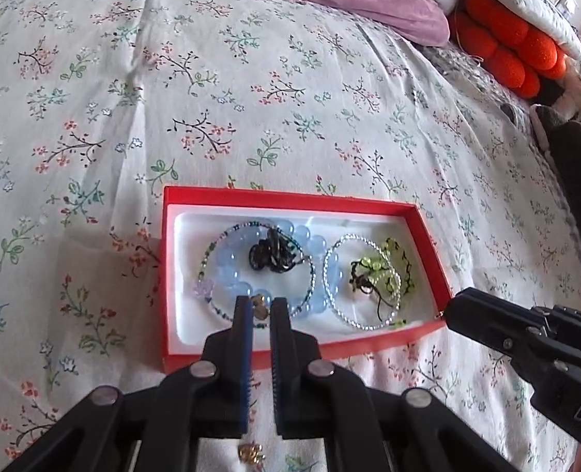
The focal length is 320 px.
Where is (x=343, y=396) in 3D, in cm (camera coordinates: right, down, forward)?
(1.4, 3.9, 7.0)

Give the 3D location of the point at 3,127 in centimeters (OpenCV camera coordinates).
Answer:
(-24.1, -9.2, 17.5)

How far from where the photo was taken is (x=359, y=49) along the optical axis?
14.81 inches

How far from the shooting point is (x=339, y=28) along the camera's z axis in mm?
389

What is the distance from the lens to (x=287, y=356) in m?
0.085

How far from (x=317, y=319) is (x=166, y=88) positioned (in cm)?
23.8

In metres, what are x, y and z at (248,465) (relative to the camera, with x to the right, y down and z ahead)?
(-0.021, 0.136, 0.151)

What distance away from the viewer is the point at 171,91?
0.835 ft

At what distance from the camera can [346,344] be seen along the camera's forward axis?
158 mm

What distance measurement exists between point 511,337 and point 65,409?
0.225m

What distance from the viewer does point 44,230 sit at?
0.529ft

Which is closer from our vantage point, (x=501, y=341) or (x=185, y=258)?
(x=501, y=341)

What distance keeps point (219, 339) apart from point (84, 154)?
7.54 inches

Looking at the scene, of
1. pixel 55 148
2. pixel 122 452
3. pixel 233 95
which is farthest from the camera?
pixel 233 95

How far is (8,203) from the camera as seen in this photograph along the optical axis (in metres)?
0.157

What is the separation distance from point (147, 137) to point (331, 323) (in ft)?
0.632

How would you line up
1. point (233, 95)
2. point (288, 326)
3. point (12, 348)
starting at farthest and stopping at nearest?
point (233, 95)
point (12, 348)
point (288, 326)

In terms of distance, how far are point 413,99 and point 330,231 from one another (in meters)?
0.300

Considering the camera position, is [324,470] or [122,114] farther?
[122,114]

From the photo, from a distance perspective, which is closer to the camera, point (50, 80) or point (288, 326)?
point (288, 326)

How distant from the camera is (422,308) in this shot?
0.203 m

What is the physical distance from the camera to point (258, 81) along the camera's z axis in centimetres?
29.7

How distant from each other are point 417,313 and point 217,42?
1.036ft
